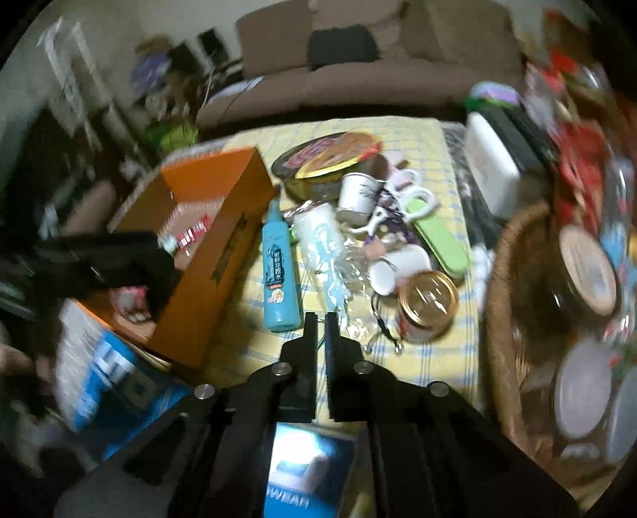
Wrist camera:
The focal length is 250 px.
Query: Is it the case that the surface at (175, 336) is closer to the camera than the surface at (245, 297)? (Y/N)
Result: Y
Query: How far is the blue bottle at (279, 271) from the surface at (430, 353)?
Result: 177 millimetres
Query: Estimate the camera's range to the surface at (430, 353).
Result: 205 millimetres
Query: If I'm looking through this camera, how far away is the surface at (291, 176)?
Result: 305 millimetres
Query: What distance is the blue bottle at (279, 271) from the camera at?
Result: 265 millimetres
